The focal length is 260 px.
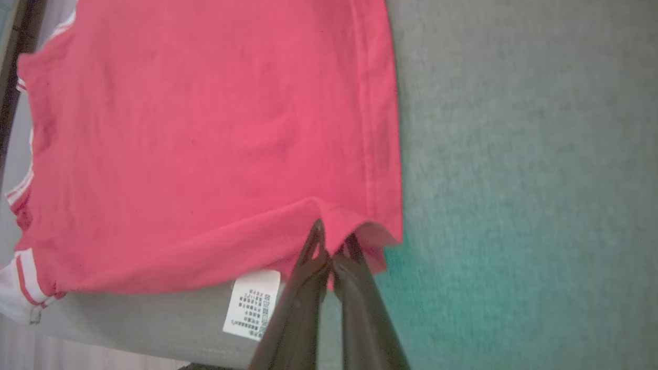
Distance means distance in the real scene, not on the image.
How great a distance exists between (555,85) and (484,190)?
4.7cm

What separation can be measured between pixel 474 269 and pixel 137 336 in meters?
0.25

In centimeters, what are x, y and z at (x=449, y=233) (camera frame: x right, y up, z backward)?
(5.2, -2.1, -11.0)

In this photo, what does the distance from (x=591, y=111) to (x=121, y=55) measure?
298 mm

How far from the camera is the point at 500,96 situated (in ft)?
0.34

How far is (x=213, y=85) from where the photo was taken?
6.55 inches

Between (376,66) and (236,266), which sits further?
(236,266)

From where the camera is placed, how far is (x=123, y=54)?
0.21m

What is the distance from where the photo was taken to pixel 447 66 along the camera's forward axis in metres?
0.11

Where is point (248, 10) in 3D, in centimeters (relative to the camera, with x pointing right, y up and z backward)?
(-4.8, 10.4, -15.9)

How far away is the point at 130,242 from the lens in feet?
0.60

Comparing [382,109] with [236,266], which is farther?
[236,266]

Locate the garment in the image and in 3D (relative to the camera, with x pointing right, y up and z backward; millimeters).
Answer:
(201,126), at (-81, 37, -166)

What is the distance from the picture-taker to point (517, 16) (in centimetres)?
10.5

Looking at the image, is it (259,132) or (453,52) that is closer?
(453,52)

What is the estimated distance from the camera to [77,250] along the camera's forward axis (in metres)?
0.21

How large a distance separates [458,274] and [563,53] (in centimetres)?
9.5

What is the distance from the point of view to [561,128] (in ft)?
0.32
